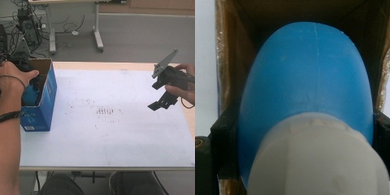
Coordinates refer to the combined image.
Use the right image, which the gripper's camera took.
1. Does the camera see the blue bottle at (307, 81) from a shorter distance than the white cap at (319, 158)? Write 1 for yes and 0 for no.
0
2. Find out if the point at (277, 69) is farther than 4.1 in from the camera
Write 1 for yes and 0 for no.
0
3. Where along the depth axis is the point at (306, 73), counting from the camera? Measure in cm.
The camera sees the point at (306, 73) at a depth of 7 cm.
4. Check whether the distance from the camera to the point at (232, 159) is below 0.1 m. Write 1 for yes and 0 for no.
1
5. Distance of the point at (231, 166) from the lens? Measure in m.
The point at (231, 166) has a depth from the camera of 0.08 m.
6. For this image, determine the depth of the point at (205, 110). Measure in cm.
In camera coordinates, the point at (205, 110) has a depth of 27 cm.
